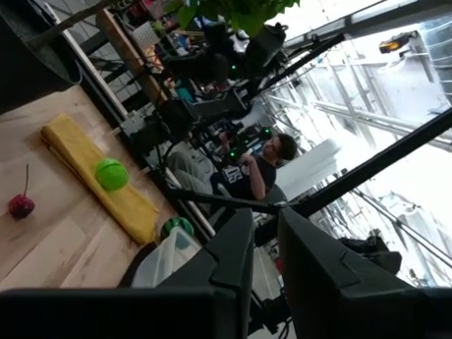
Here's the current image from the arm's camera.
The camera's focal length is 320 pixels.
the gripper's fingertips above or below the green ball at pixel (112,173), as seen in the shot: Below.
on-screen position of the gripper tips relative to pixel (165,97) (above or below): Below.
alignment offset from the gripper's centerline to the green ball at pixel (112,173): Left 8.4 in, down 4.7 in.
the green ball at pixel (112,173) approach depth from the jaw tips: 14.5 in.
